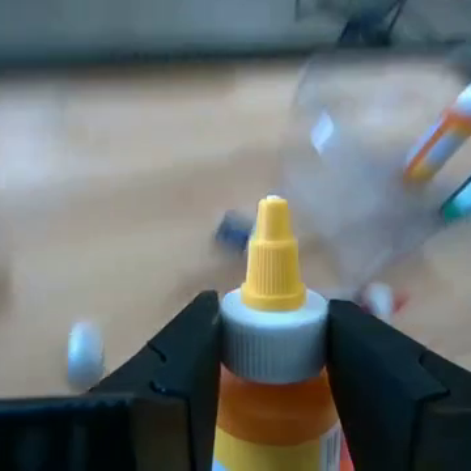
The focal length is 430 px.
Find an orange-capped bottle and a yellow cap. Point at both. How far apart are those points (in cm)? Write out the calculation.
Orange-capped bottle: pixel (278, 433), depth ≈ 9.6 cm
Yellow cap: pixel (271, 287), depth ≈ 9.6 cm
Difference in the image plane ≈ 3.3 cm
Depth difference = 9.6 − 9.6 = 0.0 cm
Straight-line distance = √(difference in the image plane² + depth difference²) = √(3.3² + 0.0²) = 3.3 cm
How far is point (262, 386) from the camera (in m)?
0.10
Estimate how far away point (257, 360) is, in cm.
9.3
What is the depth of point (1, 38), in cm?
38.6
